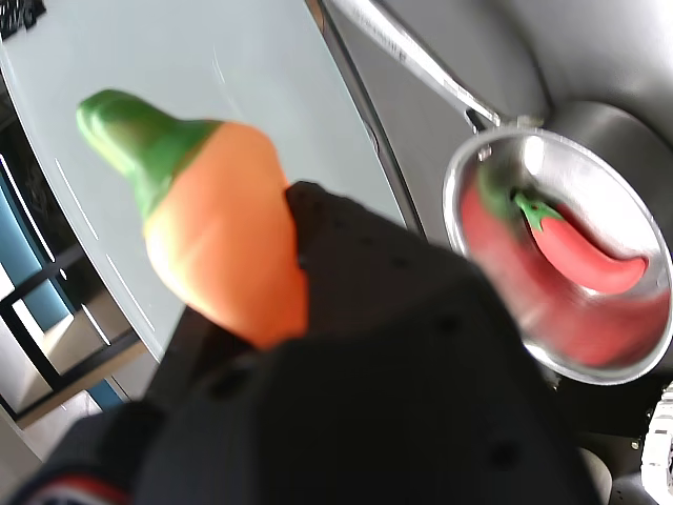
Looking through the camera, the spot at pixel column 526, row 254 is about 0.390 m away.
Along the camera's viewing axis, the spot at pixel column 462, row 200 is 0.351 m out.
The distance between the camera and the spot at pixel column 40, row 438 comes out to 2.813 m.
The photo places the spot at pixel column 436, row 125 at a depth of 0.451 m.
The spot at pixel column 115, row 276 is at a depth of 0.583 m.
